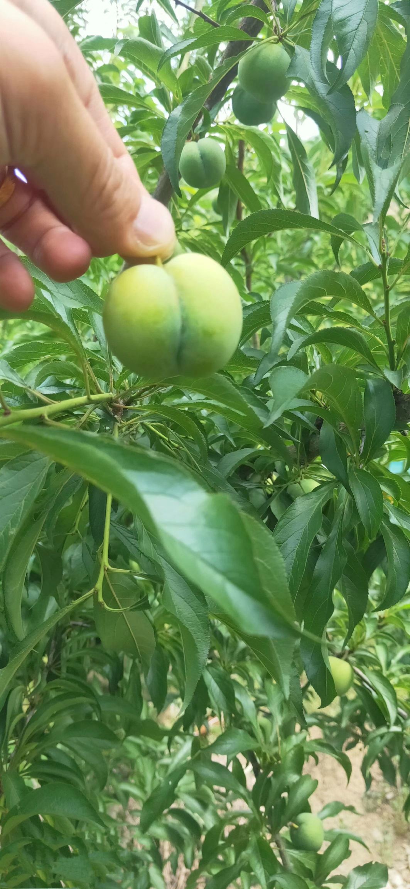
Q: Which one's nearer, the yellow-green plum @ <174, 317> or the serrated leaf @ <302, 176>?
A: the yellow-green plum
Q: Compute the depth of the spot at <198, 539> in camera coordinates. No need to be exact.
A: about 14 cm
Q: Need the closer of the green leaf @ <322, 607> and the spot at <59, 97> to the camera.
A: the spot at <59, 97>
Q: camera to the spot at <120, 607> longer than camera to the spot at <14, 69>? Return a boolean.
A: true
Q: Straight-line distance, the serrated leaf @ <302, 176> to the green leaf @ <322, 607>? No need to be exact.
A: about 29 cm
